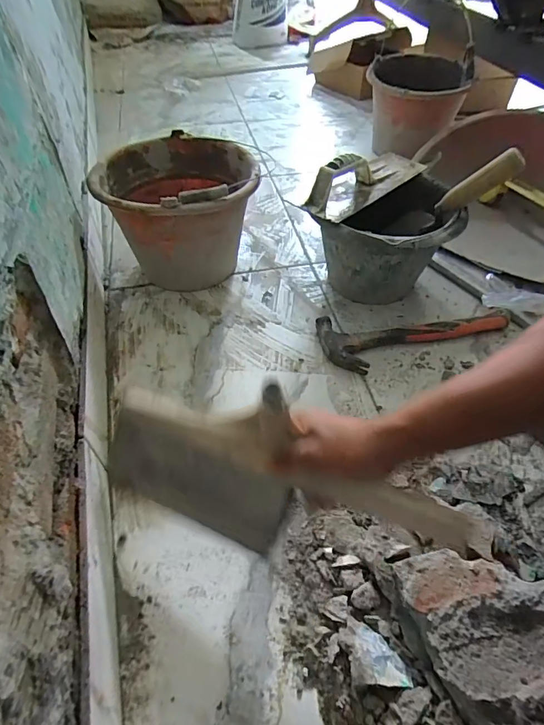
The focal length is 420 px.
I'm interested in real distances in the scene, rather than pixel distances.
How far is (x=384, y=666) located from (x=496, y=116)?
1.15 metres

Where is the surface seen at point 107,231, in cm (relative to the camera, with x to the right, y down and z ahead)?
(-38.4, -30.5, 98.5)

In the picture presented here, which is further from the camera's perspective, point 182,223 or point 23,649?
point 182,223

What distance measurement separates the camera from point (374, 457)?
14.53 inches

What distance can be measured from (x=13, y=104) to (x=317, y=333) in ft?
1.72

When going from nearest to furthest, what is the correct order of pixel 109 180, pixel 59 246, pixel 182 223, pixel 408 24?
1. pixel 59 246
2. pixel 182 223
3. pixel 109 180
4. pixel 408 24

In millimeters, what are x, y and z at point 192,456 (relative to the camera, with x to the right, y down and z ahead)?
(-86, 102, 459)

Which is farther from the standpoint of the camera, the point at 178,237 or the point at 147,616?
the point at 178,237

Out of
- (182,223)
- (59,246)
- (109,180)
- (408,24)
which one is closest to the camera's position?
(59,246)

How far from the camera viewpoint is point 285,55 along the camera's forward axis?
2.07 metres

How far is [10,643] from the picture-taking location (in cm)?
25.2

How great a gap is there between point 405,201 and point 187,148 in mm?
433

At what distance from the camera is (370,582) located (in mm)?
456

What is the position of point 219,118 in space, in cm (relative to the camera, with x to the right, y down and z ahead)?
(-18.3, -85.0, 147.6)

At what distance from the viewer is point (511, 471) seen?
22.29 inches

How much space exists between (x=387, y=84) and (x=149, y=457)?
110.4 cm

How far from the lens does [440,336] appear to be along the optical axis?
0.71 meters

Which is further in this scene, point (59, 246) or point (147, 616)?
point (59, 246)

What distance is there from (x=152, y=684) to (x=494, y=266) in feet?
2.88

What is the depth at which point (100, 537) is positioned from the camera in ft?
1.53

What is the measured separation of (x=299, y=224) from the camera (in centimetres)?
98.1

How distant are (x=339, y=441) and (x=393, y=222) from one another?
0.49 metres

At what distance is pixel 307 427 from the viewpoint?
39.7 cm
